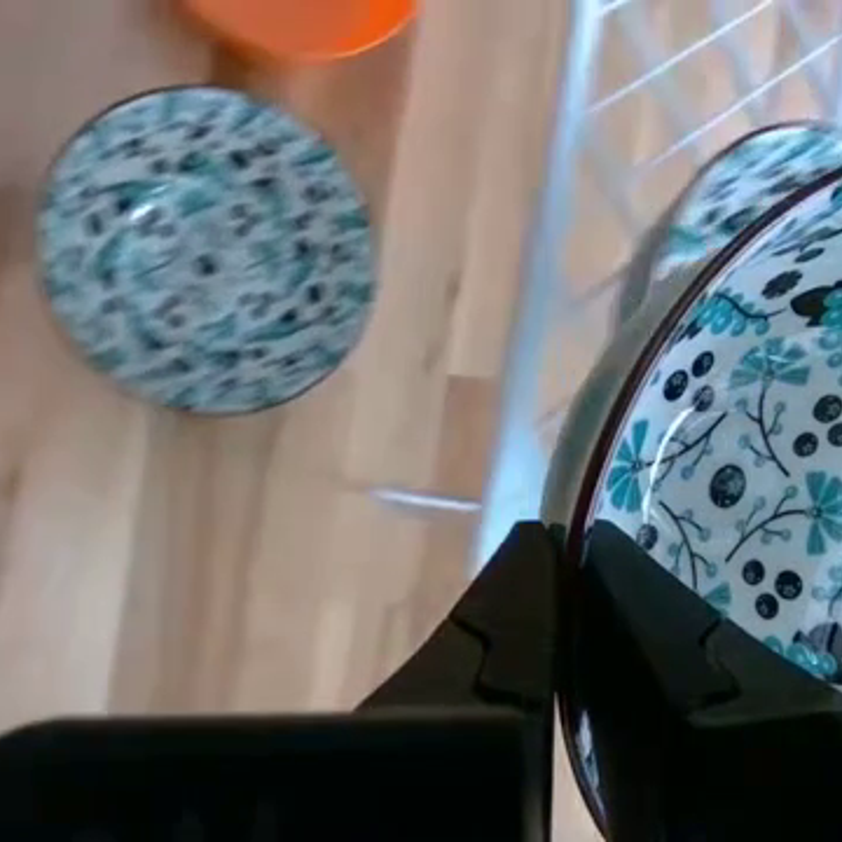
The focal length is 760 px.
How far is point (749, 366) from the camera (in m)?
0.146
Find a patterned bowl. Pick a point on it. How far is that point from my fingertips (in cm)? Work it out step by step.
Where the fingertips would meet: at (567, 552), depth ≈ 10.9 cm
Patterned bowl: at (204, 211), depth ≈ 32.0 cm
Ahead = object depth - fingertip depth = 32.0 - 10.9 = 21.1 cm
Right of the fingertips ≈ -13.3 cm
Down from the fingertips ≈ -10.8 cm
Straight-line distance = √(ahead² + right² + down²) = √(21.1² + (-13.3)² + (-10.8)²) = 27.2 cm
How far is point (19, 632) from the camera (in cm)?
31.0
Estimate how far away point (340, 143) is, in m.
0.355
